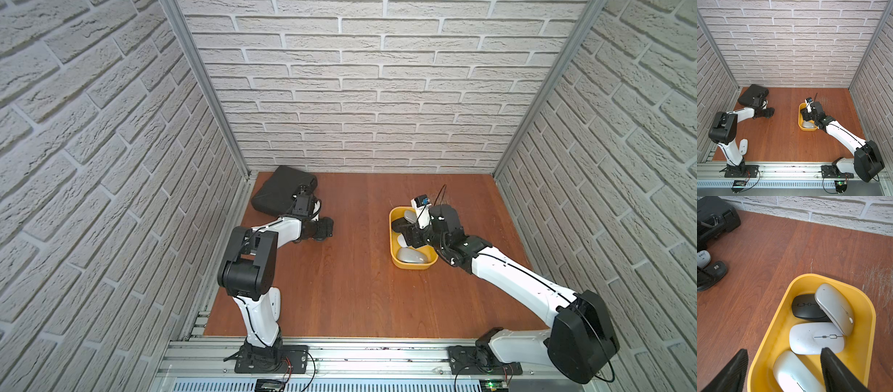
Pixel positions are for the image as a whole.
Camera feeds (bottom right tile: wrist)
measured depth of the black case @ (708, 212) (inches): 15.7
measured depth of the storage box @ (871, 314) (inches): 7.6
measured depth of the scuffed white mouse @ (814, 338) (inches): 8.7
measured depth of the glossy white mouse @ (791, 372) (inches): 8.0
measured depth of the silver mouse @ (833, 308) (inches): 8.3
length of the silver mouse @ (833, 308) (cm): 10.2
